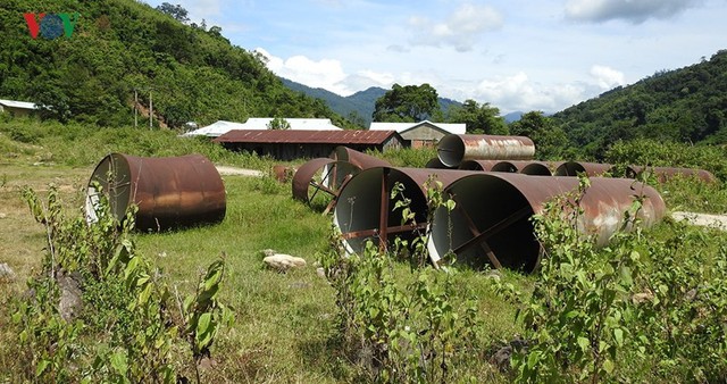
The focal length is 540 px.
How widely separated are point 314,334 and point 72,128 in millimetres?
31821

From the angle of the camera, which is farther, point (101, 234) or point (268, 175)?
point (268, 175)

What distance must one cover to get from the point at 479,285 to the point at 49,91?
45.2m

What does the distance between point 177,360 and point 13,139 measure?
1145 inches

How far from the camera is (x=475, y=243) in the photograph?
7273 mm

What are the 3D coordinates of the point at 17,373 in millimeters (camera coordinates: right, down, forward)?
(-2337, 1224, 3619)

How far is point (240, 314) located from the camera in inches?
203

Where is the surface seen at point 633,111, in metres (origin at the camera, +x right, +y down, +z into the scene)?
(38.18, -11.33, 75.81)

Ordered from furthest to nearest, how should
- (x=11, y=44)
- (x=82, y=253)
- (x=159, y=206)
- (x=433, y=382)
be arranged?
1. (x=11, y=44)
2. (x=159, y=206)
3. (x=82, y=253)
4. (x=433, y=382)

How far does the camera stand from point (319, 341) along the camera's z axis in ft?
15.0

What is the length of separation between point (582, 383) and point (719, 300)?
0.98 m

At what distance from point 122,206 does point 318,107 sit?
62.3m

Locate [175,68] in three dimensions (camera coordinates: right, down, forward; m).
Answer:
(-21.99, -14.42, 62.66)

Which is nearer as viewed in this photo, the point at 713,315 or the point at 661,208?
the point at 713,315

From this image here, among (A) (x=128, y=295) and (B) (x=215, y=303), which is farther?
(A) (x=128, y=295)

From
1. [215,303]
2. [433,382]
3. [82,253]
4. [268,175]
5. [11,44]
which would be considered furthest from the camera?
[11,44]

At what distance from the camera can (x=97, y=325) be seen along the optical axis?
12.9ft

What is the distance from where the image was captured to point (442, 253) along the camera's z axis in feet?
24.7

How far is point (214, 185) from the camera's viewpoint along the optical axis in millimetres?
10078

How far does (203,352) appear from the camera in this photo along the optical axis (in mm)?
2785

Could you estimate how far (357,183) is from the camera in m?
8.74

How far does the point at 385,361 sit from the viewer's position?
335 centimetres

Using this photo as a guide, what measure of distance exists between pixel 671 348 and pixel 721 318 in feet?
1.15
